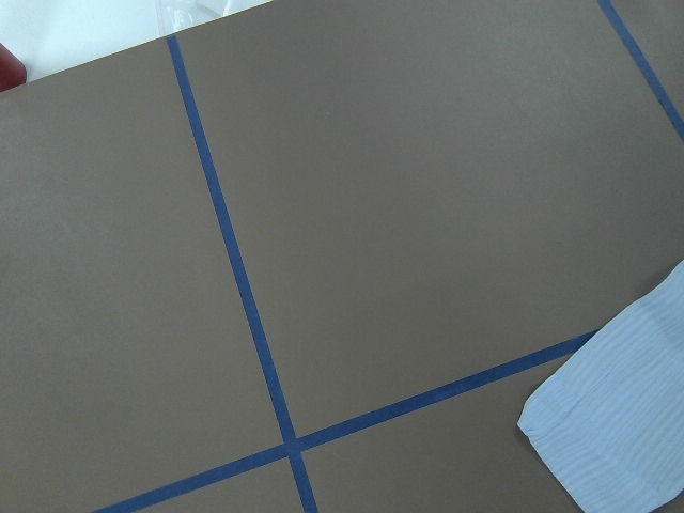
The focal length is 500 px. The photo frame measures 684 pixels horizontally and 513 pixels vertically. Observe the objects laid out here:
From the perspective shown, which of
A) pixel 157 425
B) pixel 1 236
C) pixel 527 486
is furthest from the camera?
pixel 1 236

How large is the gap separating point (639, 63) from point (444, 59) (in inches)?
6.89

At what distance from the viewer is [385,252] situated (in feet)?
1.36

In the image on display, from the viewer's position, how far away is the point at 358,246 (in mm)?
417

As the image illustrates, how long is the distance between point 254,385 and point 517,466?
20.8 centimetres

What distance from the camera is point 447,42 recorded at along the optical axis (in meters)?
0.46

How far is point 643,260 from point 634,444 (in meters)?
0.14

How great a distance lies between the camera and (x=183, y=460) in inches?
15.03

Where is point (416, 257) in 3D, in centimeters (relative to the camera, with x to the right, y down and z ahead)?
(6.1, -0.2, 41.2)

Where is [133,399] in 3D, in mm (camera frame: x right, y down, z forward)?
(-167, 111, 395)

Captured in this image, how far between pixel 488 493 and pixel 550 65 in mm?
367

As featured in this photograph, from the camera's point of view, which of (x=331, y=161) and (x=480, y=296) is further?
(x=331, y=161)

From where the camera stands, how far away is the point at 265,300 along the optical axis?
16.15 inches

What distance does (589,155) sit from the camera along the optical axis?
426mm

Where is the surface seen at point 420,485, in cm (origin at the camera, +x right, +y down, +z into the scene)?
(5.8, 16.8, 36.9)

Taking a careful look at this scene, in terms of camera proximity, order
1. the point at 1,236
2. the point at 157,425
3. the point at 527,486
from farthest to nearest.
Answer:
1. the point at 1,236
2. the point at 157,425
3. the point at 527,486

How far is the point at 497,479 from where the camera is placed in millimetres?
367

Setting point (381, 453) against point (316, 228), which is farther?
point (316, 228)

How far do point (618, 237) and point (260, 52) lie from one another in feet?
1.17

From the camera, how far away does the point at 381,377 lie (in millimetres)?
389

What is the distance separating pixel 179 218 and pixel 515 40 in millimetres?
347

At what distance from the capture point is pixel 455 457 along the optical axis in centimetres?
37.2

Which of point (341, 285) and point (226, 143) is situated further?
point (226, 143)
